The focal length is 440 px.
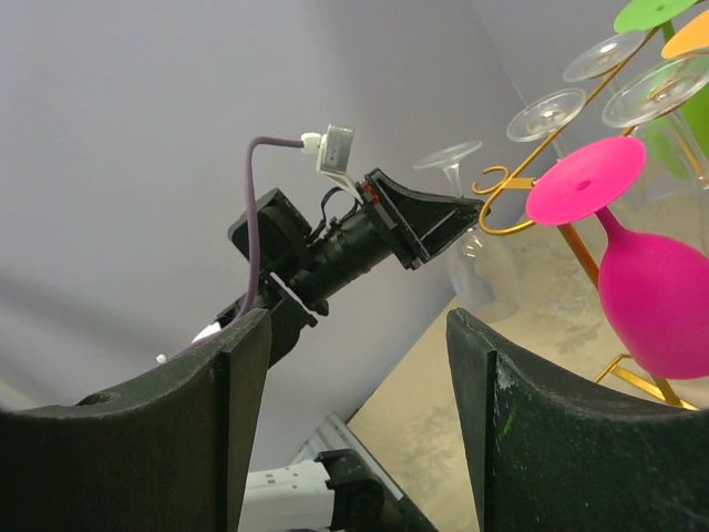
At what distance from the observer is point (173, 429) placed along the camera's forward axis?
0.241 feet

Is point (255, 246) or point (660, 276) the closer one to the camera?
point (660, 276)

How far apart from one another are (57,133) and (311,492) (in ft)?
2.000

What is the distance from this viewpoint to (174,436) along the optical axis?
7.4 centimetres

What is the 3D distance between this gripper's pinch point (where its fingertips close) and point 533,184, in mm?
228

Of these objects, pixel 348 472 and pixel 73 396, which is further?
pixel 73 396

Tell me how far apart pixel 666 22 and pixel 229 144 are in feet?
1.935

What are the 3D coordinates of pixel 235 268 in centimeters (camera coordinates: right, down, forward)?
(-21.6, -0.5, 74.4)

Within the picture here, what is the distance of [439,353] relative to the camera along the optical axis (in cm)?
78.1

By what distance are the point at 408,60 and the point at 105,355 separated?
2.405 feet

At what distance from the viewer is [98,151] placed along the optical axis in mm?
648

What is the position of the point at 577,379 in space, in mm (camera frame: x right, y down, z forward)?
(44, 22, 88)

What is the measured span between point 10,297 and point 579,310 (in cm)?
84.2

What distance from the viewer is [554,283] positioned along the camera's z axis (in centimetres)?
71.5

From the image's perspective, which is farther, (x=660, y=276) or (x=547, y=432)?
(x=660, y=276)

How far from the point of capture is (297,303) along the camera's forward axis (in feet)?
1.371

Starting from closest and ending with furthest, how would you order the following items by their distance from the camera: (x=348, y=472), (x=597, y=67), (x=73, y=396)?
1. (x=597, y=67)
2. (x=348, y=472)
3. (x=73, y=396)

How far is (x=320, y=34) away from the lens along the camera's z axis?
0.740 m

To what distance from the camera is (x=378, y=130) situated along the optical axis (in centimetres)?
80.4

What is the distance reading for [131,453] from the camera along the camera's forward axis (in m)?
0.060

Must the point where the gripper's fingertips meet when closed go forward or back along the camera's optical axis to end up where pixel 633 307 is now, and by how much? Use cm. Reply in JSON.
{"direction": "forward", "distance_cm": 14.5}

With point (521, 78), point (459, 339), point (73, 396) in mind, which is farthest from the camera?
point (521, 78)

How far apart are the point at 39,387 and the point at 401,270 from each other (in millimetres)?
635

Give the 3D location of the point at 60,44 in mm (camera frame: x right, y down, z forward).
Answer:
(-429, -323, 612)

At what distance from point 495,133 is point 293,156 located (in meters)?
0.437

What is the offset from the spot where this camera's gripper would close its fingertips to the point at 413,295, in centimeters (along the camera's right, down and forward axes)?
(10.6, 3.1, 73.0)

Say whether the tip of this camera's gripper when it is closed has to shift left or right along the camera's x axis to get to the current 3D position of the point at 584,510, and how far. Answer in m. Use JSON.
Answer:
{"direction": "right", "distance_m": 0.034}
